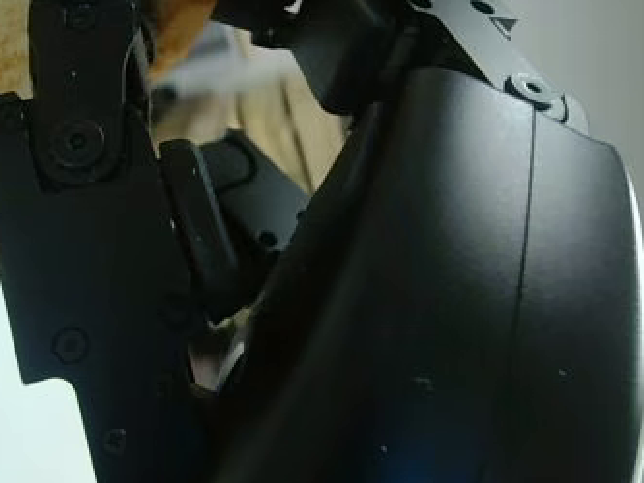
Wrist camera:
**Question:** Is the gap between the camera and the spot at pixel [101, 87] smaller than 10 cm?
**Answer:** Yes.

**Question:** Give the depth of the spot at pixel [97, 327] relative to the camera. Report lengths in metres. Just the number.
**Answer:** 0.069

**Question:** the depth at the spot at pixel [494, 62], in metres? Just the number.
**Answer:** 0.091

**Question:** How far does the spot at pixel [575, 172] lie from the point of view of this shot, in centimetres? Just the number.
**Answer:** 7.8

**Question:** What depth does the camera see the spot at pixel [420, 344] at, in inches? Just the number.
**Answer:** 2.3

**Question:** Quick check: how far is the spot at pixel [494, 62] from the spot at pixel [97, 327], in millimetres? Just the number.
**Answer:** 69

